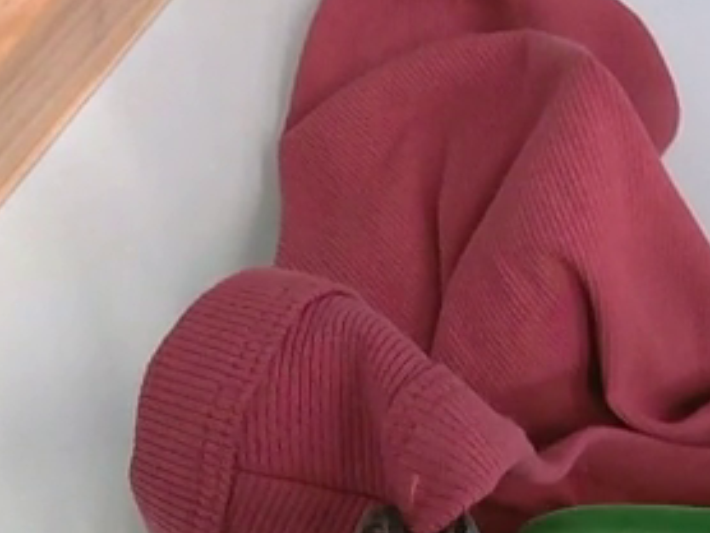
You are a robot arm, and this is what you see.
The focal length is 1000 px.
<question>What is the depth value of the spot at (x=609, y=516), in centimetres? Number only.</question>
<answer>14.5</answer>
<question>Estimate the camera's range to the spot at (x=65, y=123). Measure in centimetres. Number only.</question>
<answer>31.7</answer>
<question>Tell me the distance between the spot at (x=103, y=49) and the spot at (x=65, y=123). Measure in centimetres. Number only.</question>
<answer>2.5</answer>
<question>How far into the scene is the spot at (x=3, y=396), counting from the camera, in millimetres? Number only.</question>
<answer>301</answer>
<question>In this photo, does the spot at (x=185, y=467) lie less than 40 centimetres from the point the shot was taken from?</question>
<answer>Yes.</answer>
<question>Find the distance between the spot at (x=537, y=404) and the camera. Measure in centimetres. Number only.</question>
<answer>24.7</answer>
